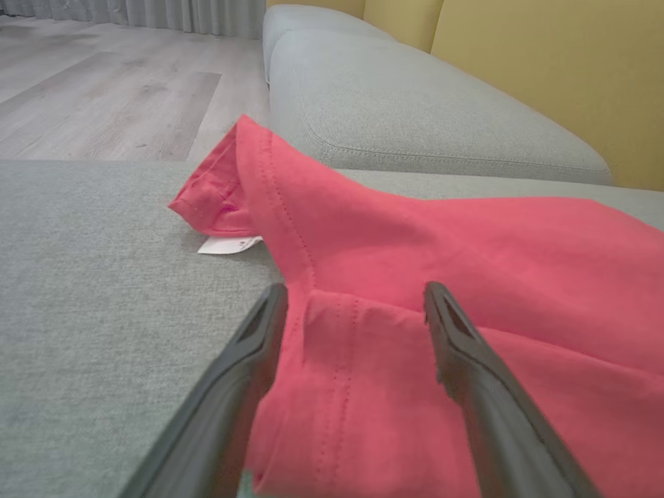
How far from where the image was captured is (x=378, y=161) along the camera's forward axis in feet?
1.533

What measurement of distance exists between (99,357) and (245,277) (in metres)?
0.064

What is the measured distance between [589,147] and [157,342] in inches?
29.33

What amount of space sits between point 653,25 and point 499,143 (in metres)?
0.370

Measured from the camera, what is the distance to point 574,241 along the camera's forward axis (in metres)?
0.152

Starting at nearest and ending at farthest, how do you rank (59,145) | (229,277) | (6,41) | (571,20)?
(229,277)
(571,20)
(59,145)
(6,41)

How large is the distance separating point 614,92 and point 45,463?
87.4cm

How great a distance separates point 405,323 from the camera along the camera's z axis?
115 millimetres

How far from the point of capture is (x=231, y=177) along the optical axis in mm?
192

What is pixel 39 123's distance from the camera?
1199 millimetres

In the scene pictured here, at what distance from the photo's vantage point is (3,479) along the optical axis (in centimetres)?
9.4

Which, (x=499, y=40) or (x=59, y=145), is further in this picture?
(x=59, y=145)

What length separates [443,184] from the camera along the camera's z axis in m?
0.297

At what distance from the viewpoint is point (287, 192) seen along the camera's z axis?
0.149m

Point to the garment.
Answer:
[467, 294]

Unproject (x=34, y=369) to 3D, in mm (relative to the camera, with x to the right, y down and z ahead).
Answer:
(-104, 42, 121)

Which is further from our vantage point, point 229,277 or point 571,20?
point 571,20

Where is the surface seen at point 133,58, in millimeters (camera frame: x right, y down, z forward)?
(-1135, -1092, 2060)
